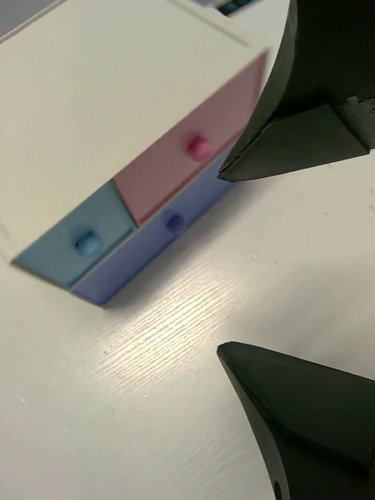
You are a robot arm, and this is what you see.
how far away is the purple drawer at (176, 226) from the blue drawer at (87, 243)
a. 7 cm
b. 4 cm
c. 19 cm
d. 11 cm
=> d
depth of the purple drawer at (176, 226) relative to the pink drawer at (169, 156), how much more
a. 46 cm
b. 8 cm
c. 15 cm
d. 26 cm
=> b
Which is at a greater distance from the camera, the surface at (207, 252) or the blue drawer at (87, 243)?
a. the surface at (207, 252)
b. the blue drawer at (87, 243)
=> a
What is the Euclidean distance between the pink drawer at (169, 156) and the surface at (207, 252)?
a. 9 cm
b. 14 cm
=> b
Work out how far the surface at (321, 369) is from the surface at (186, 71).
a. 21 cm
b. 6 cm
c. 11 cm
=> a
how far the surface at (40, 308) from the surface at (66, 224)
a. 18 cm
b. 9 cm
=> a
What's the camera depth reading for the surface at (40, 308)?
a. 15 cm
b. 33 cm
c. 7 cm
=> b
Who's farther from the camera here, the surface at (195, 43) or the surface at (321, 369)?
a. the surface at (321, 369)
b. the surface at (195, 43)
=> b
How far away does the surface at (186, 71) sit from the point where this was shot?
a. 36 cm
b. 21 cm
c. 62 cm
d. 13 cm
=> b
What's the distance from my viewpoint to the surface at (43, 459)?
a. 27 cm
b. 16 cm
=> a
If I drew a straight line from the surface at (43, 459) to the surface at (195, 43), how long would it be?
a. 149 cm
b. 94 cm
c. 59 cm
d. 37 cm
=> d
